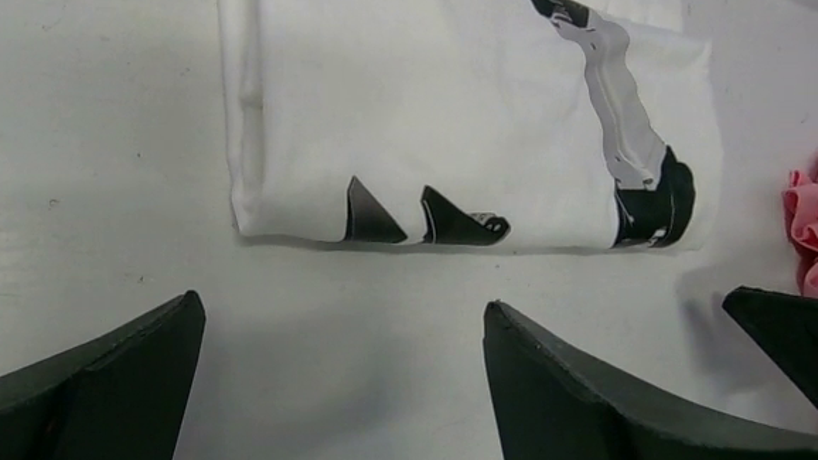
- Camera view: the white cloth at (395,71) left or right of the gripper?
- Right.
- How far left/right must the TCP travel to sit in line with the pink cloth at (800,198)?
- 33.2 cm to the right.
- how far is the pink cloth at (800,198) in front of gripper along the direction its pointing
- 21.3 cm.
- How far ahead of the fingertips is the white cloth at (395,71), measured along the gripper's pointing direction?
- 9.0 cm.
